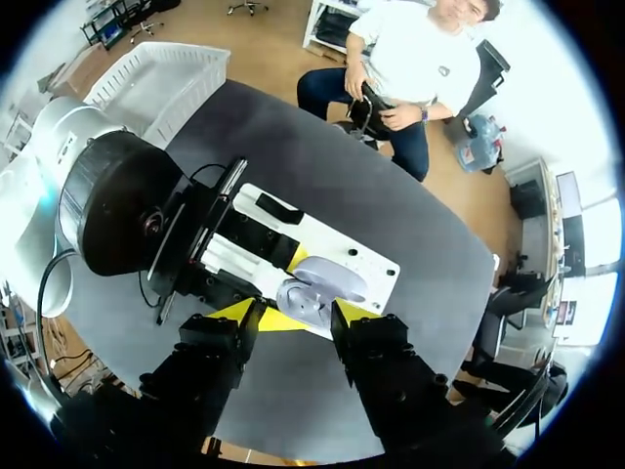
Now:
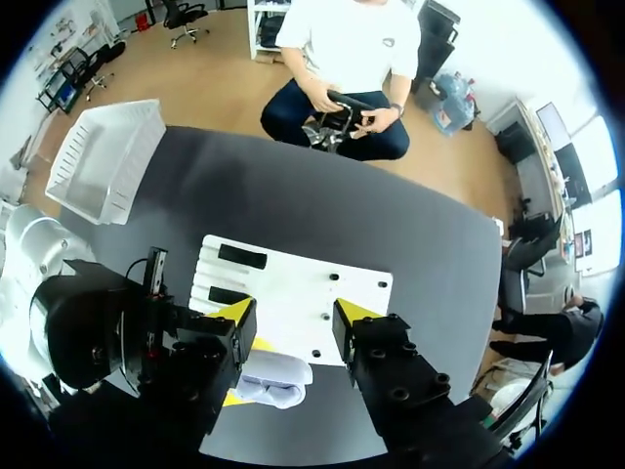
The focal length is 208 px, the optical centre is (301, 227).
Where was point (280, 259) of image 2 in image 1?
[310, 222]
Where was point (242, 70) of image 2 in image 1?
[291, 55]
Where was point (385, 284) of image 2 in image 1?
[393, 273]
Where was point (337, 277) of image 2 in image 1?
[355, 252]
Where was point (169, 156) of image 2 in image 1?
[223, 105]
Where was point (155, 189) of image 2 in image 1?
[202, 130]
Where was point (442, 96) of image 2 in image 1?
[472, 134]
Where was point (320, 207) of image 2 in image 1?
[353, 189]
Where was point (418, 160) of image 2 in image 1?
[434, 185]
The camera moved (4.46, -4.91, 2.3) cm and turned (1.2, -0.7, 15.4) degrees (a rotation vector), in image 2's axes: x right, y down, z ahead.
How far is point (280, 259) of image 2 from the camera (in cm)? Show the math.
Match in image 1: (310, 222)
Lens distortion: small
With the camera's turn undone = (310, 222) rotated by (-1.2, 0.7, -15.4) degrees = (311, 224)
Parallax in y = 224 - 259 = -35 px
Pixels from centre = 224 - 227 = -3 px
Depth = (focal length * move down - pixels from centre * move ahead) / parallax = (208 * (-4.91) - (-3) * 2.3) / (-35) = (-1021.28 - (-6.9)) / (-35) = -1014.38 / (-35) = 29.0 cm
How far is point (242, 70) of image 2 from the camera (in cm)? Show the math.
Match in image 1: (291, 55)
Lens distortion: too large to triangulate
Estimated depth ~ 131.9 cm
